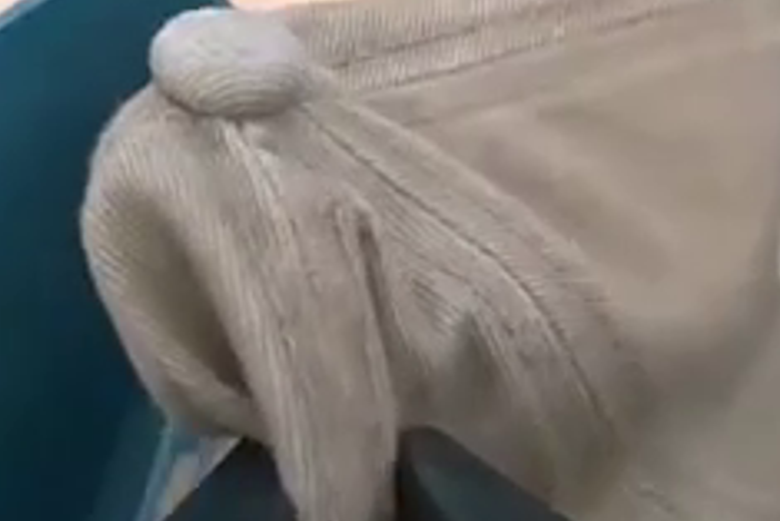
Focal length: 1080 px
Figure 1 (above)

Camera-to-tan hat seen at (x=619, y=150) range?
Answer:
11.4 cm
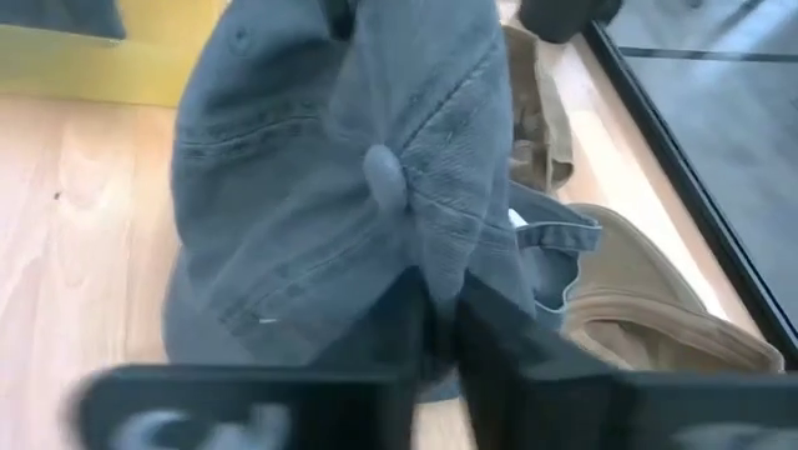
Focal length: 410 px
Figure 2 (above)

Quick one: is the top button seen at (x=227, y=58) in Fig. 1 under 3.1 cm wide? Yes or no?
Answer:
Yes
